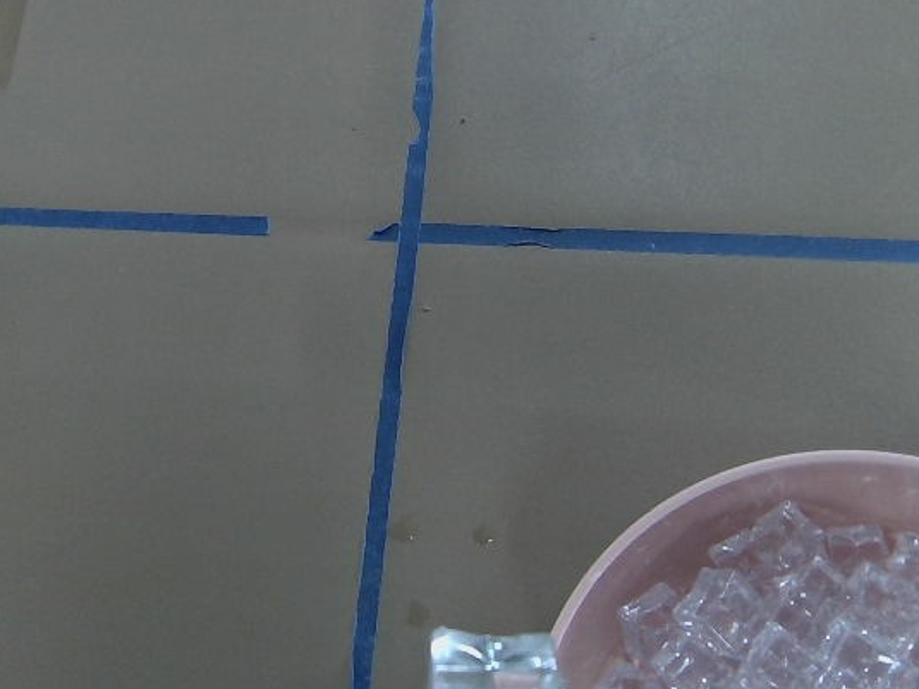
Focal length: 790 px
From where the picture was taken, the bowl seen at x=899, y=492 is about 25.7 cm away.
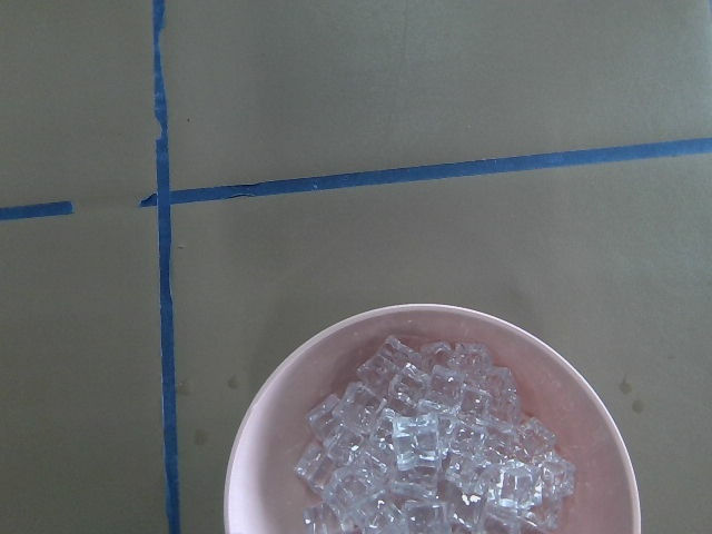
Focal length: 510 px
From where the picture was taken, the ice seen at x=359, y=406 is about 31.5 cm away.
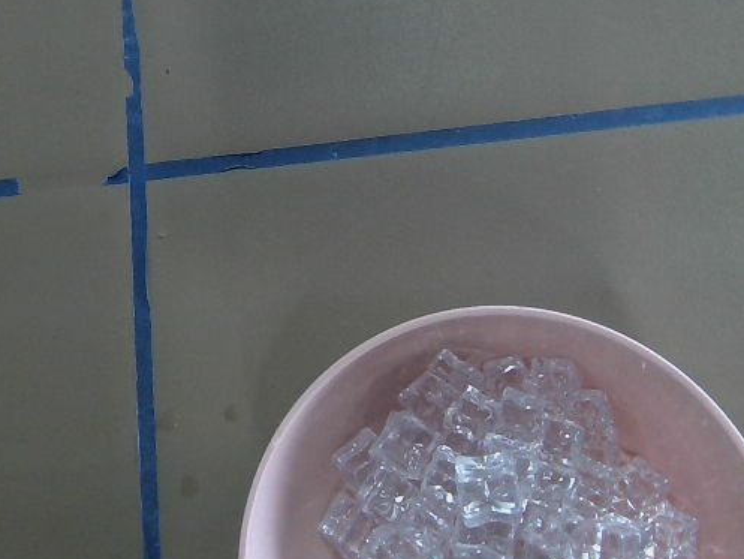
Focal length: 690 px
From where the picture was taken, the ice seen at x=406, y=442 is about 32.1 cm away.
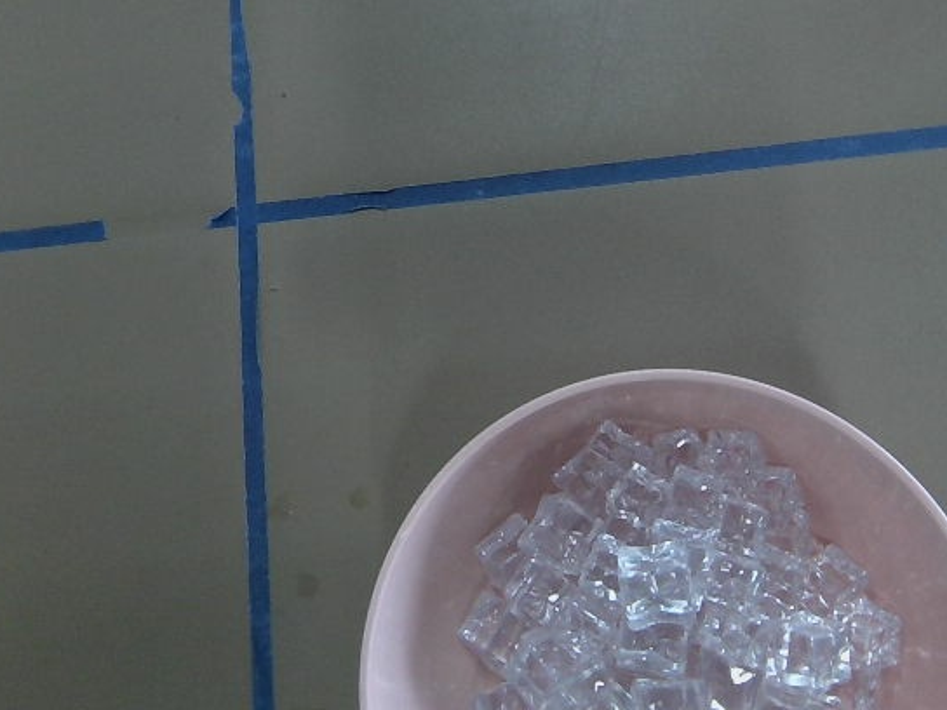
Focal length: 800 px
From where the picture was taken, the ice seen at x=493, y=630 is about 31.7 cm away.
